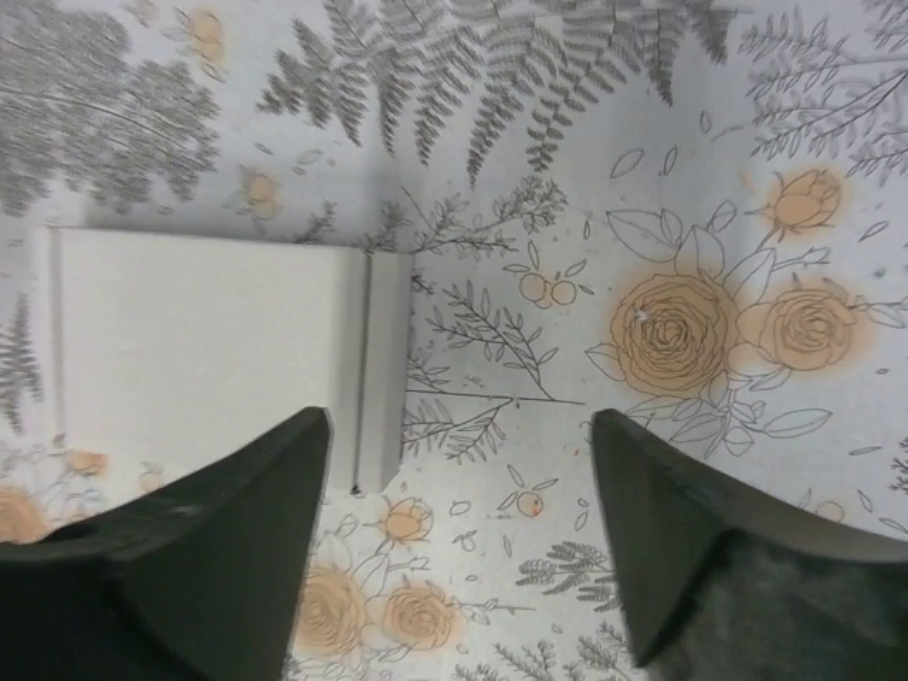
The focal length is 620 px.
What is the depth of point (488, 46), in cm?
20.1
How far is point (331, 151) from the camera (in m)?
0.216
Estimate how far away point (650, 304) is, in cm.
20.2
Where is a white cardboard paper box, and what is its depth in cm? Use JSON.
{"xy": [220, 332], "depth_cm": 20.7}
